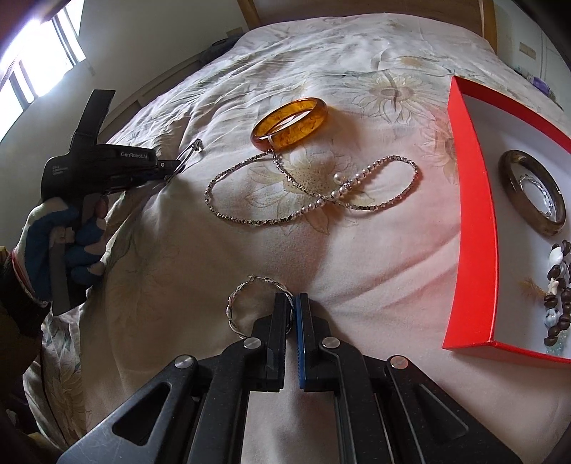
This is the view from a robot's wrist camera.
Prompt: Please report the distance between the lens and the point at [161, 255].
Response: 14.7 cm

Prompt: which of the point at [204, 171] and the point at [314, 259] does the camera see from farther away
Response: The point at [204, 171]

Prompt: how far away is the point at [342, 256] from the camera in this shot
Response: 11.3 cm

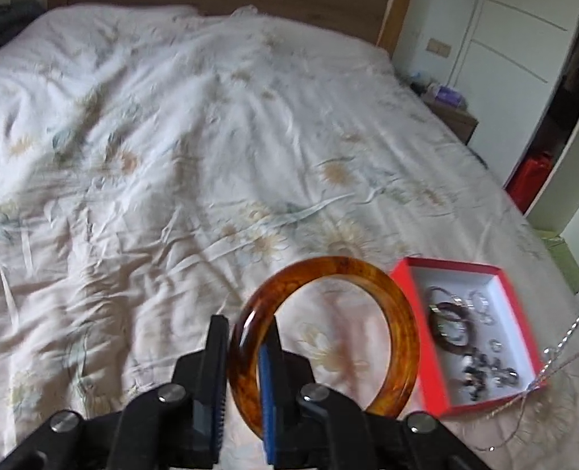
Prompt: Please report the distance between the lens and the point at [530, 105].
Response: 133.0 cm

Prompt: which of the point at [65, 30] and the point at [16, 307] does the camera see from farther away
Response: The point at [65, 30]

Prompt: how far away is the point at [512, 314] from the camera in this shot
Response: 44.1 cm

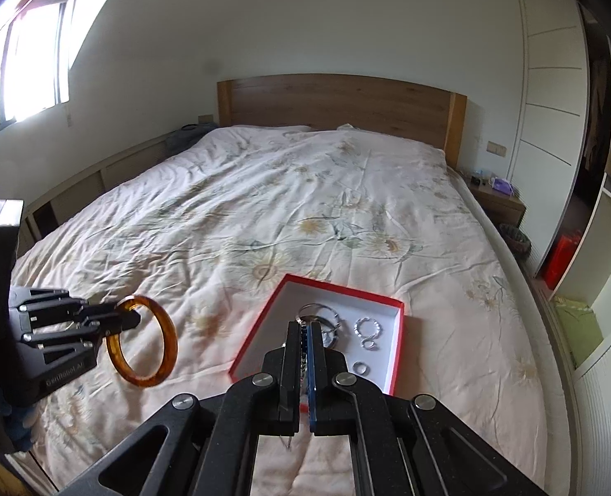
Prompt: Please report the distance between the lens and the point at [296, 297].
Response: 42.8 cm

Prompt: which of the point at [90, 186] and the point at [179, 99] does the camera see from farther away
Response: The point at [179, 99]

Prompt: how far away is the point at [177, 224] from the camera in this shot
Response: 65.3 cm

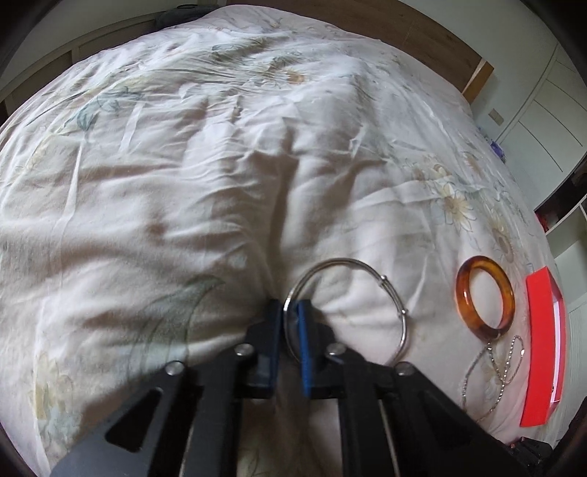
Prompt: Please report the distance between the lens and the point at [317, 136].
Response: 14.0 cm

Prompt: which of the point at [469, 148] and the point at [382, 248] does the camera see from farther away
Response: The point at [469, 148]

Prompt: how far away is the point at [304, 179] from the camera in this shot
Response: 13.0 cm

